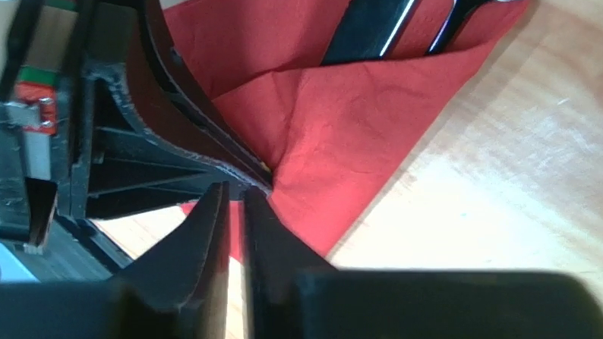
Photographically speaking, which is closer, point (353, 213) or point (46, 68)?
point (46, 68)

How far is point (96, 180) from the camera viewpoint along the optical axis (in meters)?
0.168

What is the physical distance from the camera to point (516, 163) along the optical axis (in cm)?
16.5

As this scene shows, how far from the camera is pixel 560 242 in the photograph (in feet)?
0.565

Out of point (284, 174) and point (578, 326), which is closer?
point (578, 326)

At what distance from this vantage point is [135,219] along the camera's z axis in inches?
12.29

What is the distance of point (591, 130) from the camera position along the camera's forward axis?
15.0cm

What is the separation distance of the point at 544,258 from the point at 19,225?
17.8cm

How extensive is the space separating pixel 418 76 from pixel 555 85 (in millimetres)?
37

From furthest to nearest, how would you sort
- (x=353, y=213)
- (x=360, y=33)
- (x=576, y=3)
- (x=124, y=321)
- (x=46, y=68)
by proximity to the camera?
(x=353, y=213), (x=360, y=33), (x=576, y=3), (x=46, y=68), (x=124, y=321)

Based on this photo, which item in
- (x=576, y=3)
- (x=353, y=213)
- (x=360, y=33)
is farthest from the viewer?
(x=353, y=213)

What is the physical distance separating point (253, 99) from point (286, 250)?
11.7cm

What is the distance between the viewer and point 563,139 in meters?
0.155

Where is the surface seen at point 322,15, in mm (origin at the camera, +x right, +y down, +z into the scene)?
(7, -54, 171)

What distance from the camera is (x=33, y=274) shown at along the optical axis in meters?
0.469

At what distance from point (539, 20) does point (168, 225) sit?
0.225 m

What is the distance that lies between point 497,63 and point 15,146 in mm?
138

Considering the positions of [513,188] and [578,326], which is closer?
[578,326]

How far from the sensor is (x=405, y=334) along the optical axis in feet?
0.110

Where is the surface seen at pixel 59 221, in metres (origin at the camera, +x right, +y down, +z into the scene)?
(-0.199, 0.043, 0.383)

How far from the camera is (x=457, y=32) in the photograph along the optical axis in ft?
0.492

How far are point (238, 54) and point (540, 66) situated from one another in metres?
0.108

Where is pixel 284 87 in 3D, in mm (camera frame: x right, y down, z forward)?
(-7, -32, 192)
